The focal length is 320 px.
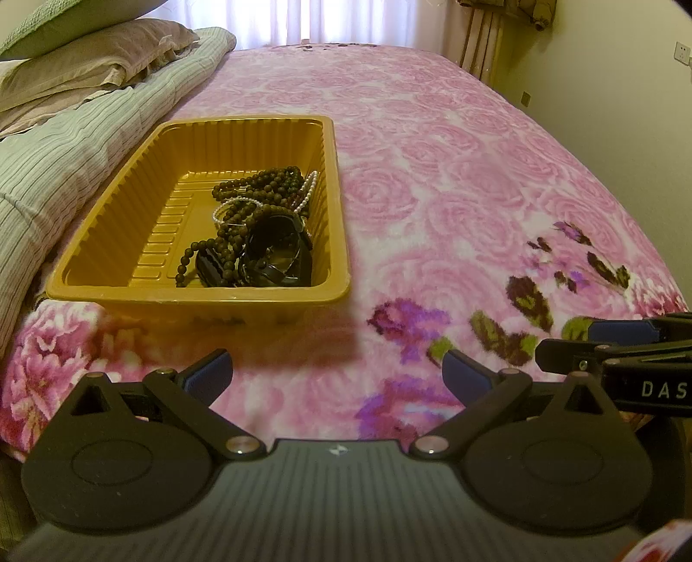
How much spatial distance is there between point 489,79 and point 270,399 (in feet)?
7.36

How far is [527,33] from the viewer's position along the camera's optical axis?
1.38m

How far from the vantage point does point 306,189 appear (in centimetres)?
29.7

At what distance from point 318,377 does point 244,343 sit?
57 mm

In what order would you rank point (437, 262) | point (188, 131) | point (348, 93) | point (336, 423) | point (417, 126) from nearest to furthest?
1. point (336, 423)
2. point (437, 262)
3. point (188, 131)
4. point (417, 126)
5. point (348, 93)

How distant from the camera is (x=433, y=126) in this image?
1.678 feet

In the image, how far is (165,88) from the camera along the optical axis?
49.0cm

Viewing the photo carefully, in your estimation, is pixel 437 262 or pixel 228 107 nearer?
pixel 437 262

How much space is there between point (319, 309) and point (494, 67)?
7.151 feet

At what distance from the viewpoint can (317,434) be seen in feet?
0.57

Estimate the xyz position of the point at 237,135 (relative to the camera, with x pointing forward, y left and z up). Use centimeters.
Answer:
(33.5, 11.7, 16.0)

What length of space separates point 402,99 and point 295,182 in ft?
1.51

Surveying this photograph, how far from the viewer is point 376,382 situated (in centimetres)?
19.8

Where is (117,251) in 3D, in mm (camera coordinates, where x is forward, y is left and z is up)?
(230, 190, 19)

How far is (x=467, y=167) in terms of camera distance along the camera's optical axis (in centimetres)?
40.3

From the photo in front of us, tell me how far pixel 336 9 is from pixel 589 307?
75.29 inches

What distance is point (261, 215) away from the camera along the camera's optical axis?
9.14 inches

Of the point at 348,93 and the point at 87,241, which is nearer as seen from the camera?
the point at 87,241

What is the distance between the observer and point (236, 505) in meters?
0.04

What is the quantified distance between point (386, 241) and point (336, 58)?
93.8 centimetres

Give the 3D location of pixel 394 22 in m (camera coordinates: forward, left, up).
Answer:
(1.444, -0.323, 1.471)

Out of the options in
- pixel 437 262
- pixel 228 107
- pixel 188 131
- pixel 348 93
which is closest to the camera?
pixel 437 262

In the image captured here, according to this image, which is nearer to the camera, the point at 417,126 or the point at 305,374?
the point at 305,374
